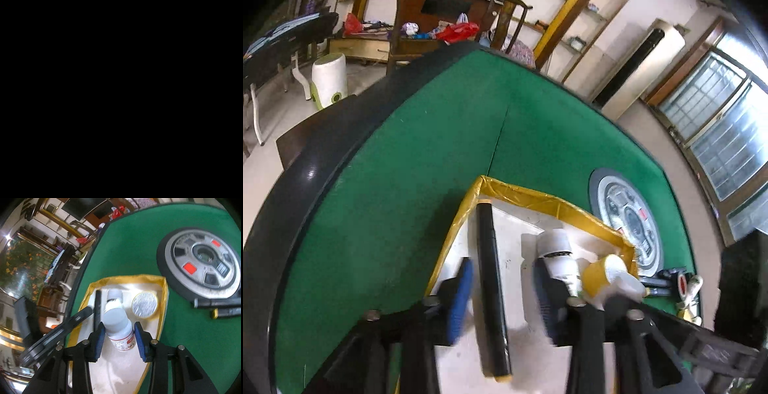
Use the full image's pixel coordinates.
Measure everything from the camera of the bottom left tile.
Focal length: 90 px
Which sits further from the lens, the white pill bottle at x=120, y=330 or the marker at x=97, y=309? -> The marker
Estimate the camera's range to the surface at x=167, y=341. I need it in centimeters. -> Approximately 11.6 centimeters
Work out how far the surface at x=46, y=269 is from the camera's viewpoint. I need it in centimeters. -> Approximately 206.8 centimeters
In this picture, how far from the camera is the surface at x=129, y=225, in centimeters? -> Approximately 30.0 centimeters
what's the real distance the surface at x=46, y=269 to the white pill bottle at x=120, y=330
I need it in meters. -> Approximately 3.169 meters
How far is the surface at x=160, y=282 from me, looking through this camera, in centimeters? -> Approximately 12.3 centimeters
